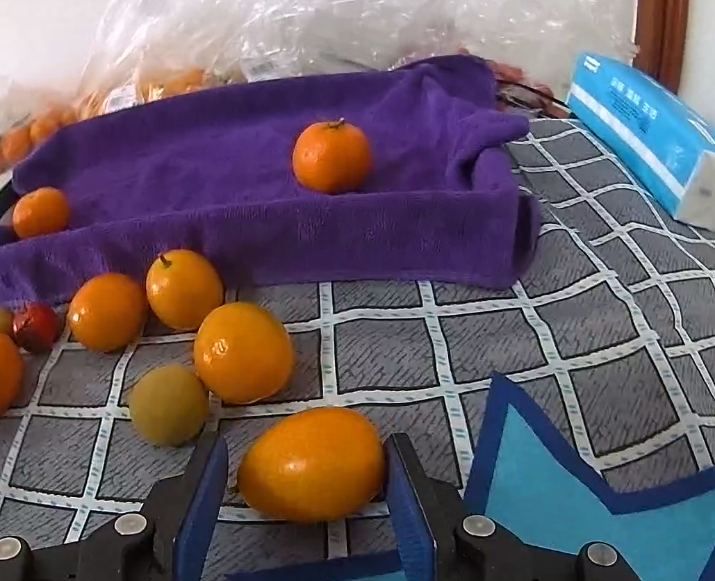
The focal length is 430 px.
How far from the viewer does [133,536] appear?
0.062m

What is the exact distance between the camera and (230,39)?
368 mm

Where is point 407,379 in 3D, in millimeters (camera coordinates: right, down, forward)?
(18, 31, 147)

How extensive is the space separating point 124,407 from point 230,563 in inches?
2.97

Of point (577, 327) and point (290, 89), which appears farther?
point (290, 89)

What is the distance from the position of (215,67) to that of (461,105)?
0.231 meters

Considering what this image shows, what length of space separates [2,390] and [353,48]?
35.9 cm

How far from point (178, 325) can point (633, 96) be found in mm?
314

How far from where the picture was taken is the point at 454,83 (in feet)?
1.009

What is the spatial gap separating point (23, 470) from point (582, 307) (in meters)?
0.232

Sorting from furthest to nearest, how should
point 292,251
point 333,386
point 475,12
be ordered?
point 475,12, point 292,251, point 333,386

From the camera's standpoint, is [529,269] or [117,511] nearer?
[117,511]

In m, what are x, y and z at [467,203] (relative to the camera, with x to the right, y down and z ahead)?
(0.045, -0.035, 0.168)

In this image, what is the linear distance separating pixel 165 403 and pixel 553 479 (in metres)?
0.125

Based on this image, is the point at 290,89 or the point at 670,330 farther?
the point at 290,89

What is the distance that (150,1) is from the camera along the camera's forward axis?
33.2 centimetres

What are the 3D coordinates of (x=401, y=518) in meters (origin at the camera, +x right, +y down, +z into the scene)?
(0.011, 0.052, 0.088)

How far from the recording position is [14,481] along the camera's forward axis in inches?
4.29

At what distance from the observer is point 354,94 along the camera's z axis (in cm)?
31.5

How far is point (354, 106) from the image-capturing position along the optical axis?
0.316 metres

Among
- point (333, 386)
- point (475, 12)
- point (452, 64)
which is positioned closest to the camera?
point (333, 386)

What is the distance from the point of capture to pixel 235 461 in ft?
0.408

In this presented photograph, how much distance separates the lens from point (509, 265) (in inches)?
6.85
